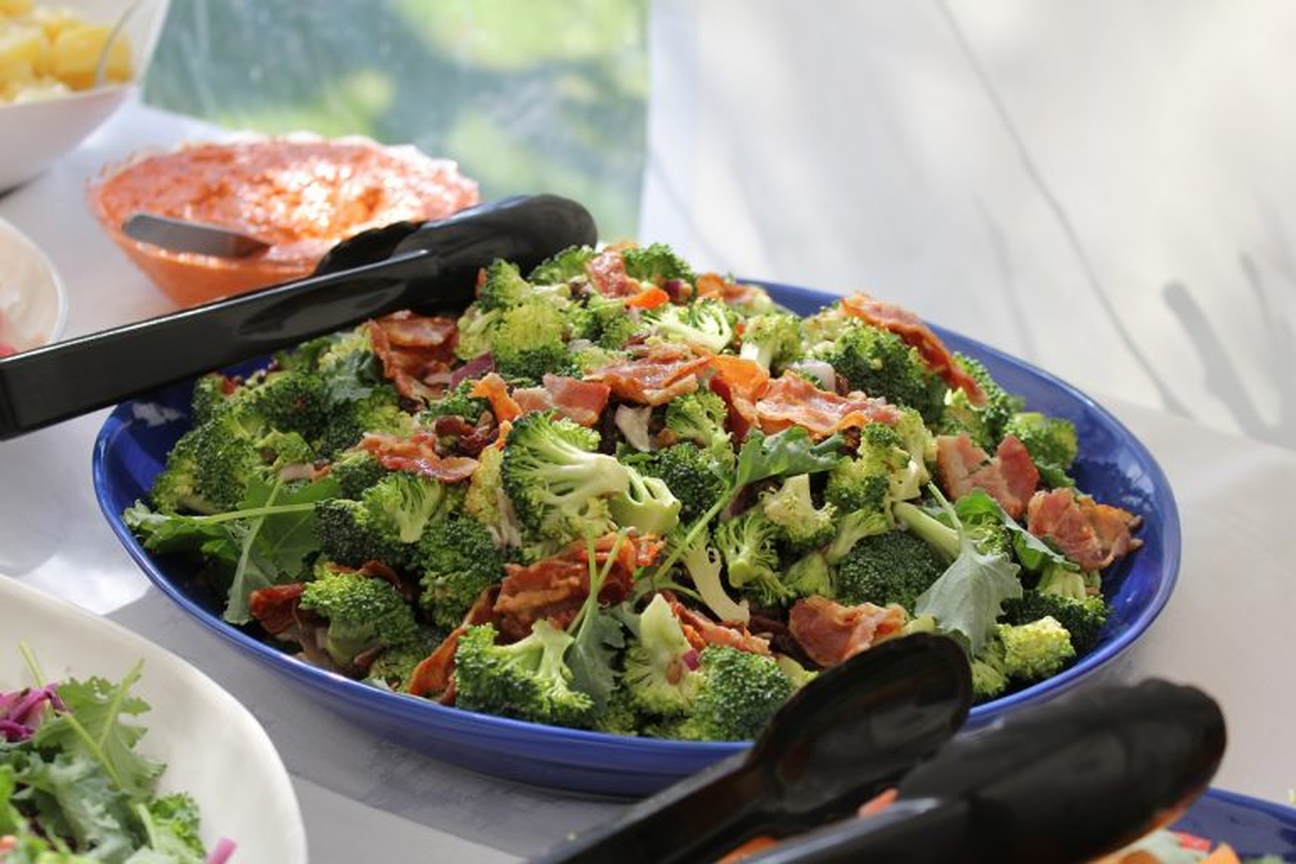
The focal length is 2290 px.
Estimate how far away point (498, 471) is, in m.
0.82
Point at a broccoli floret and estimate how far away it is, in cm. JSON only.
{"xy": [520, 677], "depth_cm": 74.6}
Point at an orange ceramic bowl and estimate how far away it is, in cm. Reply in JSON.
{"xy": [269, 203], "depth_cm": 115.9}
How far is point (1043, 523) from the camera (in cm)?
87.1
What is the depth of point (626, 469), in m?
0.82
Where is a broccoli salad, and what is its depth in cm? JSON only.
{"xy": [631, 498], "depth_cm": 81.0}
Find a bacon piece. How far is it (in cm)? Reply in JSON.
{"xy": [569, 583], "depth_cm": 78.7}
